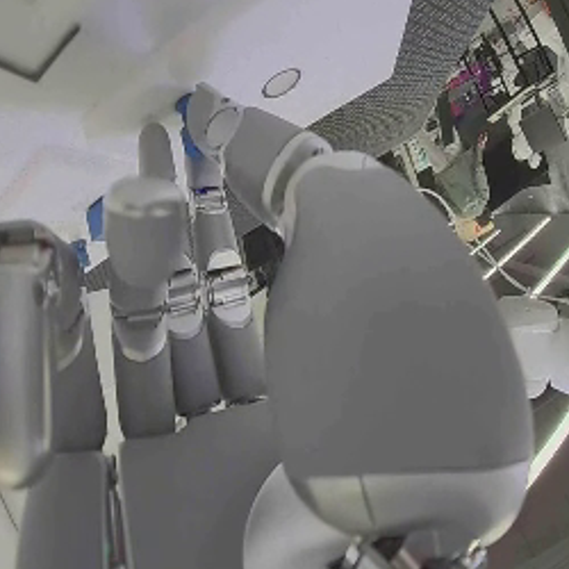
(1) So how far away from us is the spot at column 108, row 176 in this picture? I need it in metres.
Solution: Depth: 0.142 metres.
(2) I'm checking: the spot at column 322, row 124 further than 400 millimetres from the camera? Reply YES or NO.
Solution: NO.
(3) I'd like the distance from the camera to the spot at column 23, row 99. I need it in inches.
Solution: That's 2.8 inches.
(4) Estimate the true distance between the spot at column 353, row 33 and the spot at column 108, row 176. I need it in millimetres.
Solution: 145 millimetres
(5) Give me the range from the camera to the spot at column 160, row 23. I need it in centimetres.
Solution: 7.6 centimetres from the camera.
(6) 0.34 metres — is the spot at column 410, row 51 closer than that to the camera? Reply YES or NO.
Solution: YES.
